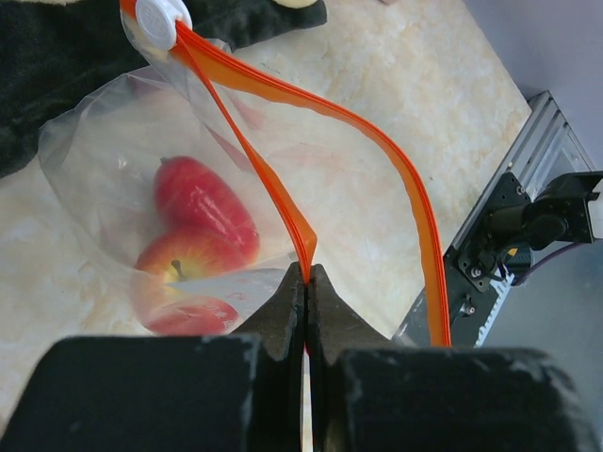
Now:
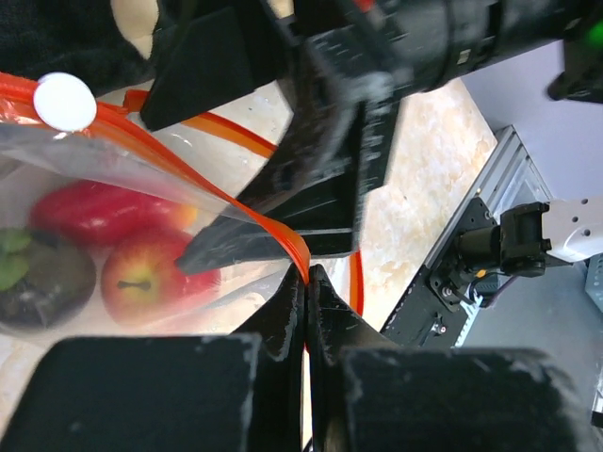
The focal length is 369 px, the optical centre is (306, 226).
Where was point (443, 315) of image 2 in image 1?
[472, 296]
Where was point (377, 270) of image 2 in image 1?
[403, 255]
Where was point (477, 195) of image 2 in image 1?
[508, 170]
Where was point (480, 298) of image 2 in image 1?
[511, 276]
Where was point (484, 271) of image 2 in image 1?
[516, 249]
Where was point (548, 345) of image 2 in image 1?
[585, 320]
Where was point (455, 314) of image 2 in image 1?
[485, 294]
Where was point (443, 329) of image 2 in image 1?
[472, 309]
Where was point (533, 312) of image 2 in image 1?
[569, 287]
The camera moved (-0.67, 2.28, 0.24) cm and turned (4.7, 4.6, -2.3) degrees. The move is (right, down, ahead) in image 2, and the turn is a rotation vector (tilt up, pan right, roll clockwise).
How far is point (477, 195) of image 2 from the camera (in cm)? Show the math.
Match in image 1: (508, 170)
Lens distortion: small
Corrected for the turn = (508, 170) rotated by (-4.7, -4.6, 2.3) degrees = (471, 209)
Parallax in y = 209 − 195 = 14 px
Pixels from centre = 209 − 226 = -17 px
Depth = (focal length × move down − pixels from centre × move ahead) / parallax = (369 × 2.28 − (-17) × 0.24) / 14 = (841.32 − (-4.08)) / 14 = 845.4 / 14 = 60.4 cm
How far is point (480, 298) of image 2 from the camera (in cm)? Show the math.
Match in image 1: (511, 276)
Lens distortion: small
Corrected for the turn = (511, 276) rotated by (-4.7, -4.6, 2.3) degrees = (474, 312)
Parallax in y = 312 − 298 = 14 px
Pixels from centre = 312 − 226 = 86 px
Depth = (focal length × move down − pixels from centre × move ahead) / parallax = (369 × 2.28 − 86 × 0.24) / 14 = (841.32 − 20.64) / 14 = 820.68 / 14 = 58.6 cm
